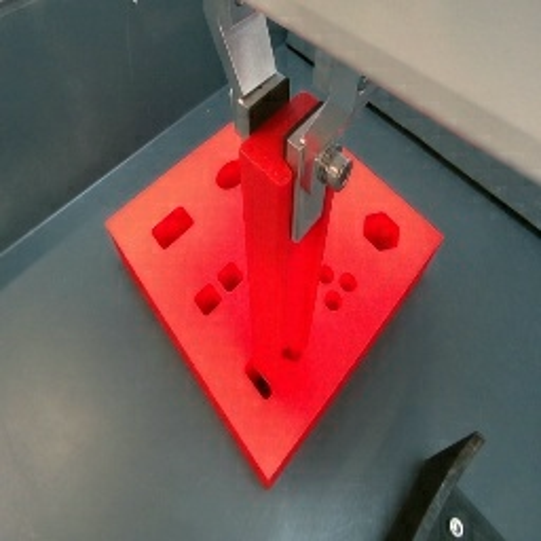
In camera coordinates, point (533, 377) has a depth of 30.2 cm.
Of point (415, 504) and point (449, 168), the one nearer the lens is point (415, 504).
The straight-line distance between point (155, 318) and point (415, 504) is 25.0 cm.
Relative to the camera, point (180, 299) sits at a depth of 27.6 cm.
